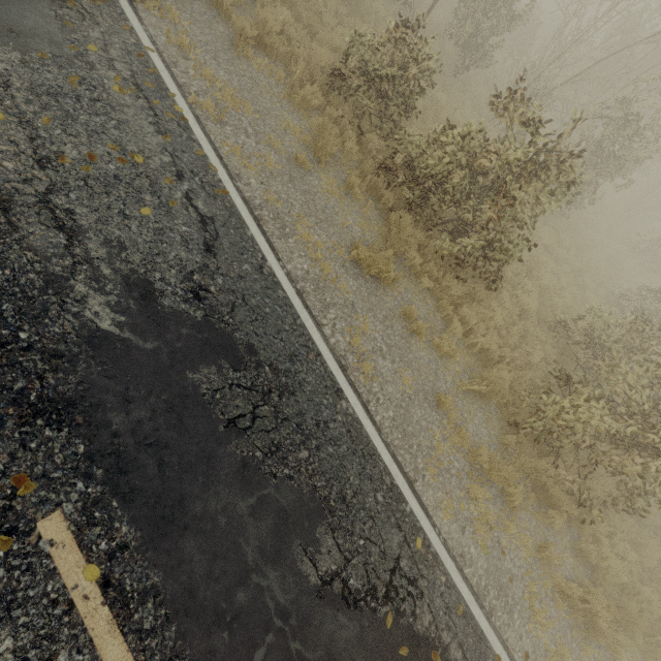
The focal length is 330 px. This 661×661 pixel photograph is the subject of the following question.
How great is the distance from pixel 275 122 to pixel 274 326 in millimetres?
4813

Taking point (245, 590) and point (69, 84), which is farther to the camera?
point (69, 84)

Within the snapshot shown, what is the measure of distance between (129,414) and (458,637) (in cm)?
533

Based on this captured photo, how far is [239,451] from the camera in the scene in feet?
13.1

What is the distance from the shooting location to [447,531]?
212 inches

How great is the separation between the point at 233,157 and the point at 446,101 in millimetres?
10371

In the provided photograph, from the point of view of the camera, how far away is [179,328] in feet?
13.6

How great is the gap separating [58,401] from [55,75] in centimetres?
453

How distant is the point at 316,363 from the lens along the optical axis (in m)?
5.12

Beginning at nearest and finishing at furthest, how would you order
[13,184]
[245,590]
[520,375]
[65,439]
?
[65,439] < [245,590] < [13,184] < [520,375]

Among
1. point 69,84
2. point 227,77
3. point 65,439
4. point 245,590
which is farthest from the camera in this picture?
point 227,77

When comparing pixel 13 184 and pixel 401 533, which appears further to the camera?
pixel 401 533

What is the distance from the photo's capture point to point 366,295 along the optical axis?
255 inches

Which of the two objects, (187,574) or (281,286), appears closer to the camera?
(187,574)

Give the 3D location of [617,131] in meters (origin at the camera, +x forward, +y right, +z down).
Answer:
(10.67, 9.25, -6.42)

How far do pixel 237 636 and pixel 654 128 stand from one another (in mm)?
17383

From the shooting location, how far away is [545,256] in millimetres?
11047

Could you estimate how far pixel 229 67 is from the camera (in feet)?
22.6

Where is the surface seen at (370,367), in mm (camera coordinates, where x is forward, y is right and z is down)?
(5672, 682, 629)

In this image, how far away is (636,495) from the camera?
21.5ft

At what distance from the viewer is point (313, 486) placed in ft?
14.2

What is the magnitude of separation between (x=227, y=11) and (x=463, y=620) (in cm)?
1229

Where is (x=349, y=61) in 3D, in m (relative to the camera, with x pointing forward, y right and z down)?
(7.52, 0.43, -6.12)
